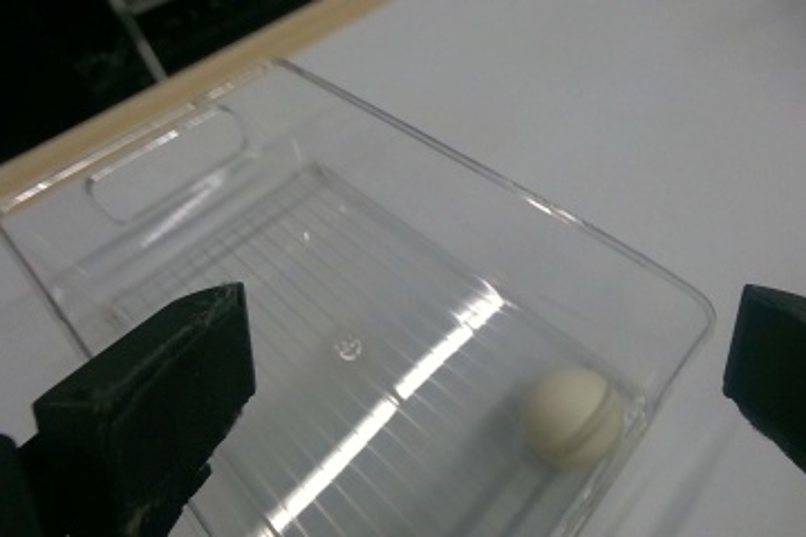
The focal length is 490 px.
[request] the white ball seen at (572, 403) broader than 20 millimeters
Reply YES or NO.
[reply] YES
